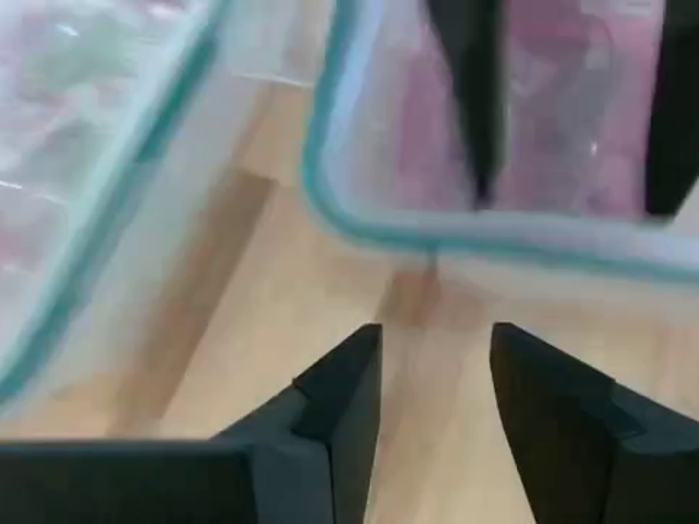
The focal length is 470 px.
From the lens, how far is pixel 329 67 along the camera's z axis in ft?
0.81

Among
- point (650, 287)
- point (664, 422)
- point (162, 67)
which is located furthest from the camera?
point (162, 67)

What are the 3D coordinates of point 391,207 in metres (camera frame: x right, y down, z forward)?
(0.020, -0.025, 0.219)

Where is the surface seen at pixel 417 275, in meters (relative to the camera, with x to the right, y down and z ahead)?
(0.031, 0.006, 0.209)

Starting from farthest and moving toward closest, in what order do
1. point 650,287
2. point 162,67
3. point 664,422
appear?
point 162,67
point 650,287
point 664,422

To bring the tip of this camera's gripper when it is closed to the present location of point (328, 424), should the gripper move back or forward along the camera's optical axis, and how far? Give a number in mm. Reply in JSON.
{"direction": "back", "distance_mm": 46}

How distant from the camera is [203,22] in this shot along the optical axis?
0.27 m

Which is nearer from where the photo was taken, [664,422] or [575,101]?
[664,422]

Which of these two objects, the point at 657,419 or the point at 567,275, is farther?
the point at 567,275

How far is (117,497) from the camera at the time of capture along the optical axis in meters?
0.04

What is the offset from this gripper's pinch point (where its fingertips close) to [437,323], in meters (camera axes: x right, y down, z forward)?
(0.017, 0.007, 0.094)

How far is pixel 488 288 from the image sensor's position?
20.3cm

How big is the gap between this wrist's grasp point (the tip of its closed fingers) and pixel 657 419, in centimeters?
5.3

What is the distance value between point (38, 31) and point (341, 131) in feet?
0.62

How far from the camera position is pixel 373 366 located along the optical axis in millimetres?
86

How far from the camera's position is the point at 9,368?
0.744ft

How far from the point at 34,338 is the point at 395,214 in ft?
0.57

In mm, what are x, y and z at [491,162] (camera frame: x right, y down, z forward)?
(37, -26, 118)

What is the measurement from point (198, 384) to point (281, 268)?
0.202ft

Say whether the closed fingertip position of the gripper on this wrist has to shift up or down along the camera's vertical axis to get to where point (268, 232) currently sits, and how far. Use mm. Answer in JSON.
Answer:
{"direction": "up", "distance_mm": 34}

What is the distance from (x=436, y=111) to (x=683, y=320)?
147mm

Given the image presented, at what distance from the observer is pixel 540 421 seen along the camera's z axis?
76 millimetres

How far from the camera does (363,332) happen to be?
0.327ft

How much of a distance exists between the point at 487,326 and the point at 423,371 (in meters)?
0.03

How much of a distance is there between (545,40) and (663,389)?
17.4 centimetres

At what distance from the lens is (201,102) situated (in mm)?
253

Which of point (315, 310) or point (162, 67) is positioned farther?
point (162, 67)
